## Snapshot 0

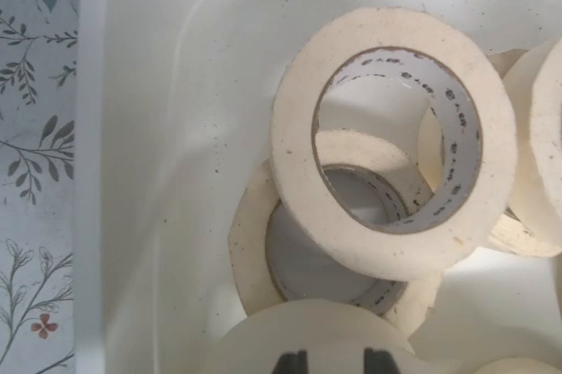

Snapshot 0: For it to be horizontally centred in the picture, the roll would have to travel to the left.
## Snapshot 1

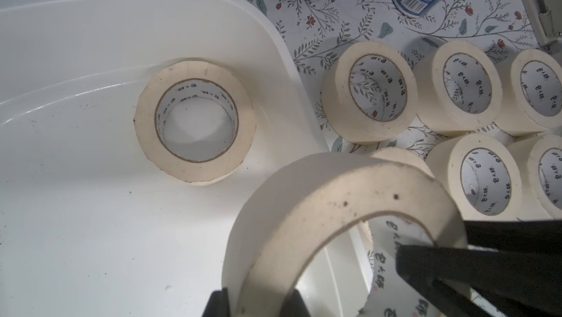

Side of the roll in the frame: right.
